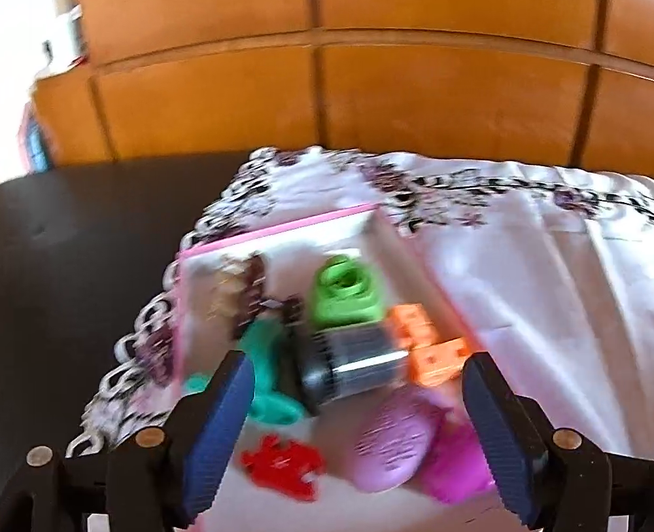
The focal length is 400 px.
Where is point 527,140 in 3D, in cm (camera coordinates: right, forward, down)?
(29.0, 51.3, -18.2)

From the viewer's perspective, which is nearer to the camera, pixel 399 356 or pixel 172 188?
pixel 399 356

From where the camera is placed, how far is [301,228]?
1.193 feet

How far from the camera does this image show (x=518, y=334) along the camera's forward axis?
0.912 feet

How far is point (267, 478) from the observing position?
0.204m

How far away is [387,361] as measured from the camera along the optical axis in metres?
0.232

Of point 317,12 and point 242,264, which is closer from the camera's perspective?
point 242,264

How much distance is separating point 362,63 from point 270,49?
0.129 meters

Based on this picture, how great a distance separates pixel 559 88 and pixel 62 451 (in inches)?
26.97

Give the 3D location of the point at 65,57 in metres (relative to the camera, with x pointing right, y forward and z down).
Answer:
(-0.536, 0.602, -0.406)

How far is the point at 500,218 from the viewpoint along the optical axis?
39.3 centimetres

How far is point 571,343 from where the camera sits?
26.8 cm

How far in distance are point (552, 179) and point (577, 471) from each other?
48.3cm

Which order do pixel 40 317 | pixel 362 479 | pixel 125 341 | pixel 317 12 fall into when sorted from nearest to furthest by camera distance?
pixel 362 479
pixel 125 341
pixel 40 317
pixel 317 12

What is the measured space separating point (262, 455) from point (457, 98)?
0.490 metres

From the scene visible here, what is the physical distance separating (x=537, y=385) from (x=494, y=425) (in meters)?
0.196

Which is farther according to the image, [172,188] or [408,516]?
[172,188]

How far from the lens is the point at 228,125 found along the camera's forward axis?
579 millimetres

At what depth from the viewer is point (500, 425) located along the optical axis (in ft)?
0.264

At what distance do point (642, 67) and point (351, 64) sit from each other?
0.432m

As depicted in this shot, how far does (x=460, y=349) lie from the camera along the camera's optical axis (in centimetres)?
25.0

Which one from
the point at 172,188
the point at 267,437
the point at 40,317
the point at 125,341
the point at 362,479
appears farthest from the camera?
the point at 172,188

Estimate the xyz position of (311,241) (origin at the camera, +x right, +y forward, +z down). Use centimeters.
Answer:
(-1.4, 37.2, -2.2)
